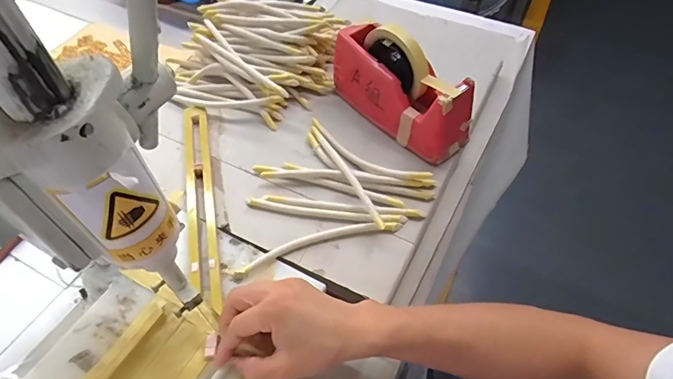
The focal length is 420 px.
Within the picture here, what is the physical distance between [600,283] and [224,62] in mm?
1059

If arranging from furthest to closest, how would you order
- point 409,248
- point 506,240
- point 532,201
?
point 506,240 → point 532,201 → point 409,248

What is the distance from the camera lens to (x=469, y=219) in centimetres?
113.0

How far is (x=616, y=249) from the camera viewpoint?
1007 mm

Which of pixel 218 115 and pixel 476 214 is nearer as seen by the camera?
pixel 218 115

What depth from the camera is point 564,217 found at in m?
1.015

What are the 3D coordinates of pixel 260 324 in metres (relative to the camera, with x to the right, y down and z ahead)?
(-0.065, 0.116, 0.366)

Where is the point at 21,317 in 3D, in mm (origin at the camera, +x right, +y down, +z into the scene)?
(-364, 148, 495)

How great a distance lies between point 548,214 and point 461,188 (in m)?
0.580

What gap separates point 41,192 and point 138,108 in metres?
0.099

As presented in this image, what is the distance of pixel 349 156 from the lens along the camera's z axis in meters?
0.536

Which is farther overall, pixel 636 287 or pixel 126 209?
pixel 636 287

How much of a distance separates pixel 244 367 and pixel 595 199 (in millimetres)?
877

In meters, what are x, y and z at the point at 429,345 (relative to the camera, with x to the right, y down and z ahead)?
(0.084, 0.139, 0.382)

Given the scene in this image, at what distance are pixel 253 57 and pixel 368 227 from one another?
308mm

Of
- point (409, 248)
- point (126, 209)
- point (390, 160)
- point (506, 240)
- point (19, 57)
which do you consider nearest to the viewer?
point (19, 57)

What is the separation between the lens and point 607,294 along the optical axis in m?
1.100

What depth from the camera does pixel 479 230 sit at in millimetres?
1152

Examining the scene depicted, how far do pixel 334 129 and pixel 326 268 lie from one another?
0.663ft

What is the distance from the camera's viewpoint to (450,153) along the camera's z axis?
0.535 m

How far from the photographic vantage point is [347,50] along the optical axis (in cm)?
54.6

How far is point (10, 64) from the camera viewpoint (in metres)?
0.187

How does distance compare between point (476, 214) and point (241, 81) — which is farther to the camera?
point (476, 214)
